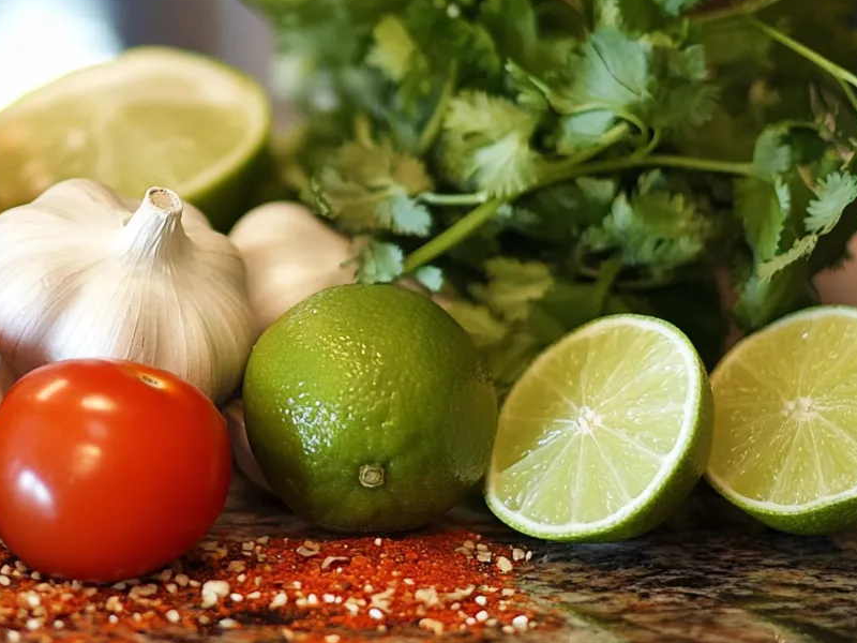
Give me the depth of the cilantro bunch.

504 millimetres

Give me the depth of the whole lime seen at column 371, row 407.

462 millimetres

Give me the depth of the green lime seen at column 124, row 137.

590 millimetres

Set the gripper width for the whole lime seen at column 371, row 407: how wide is it?

50 millimetres

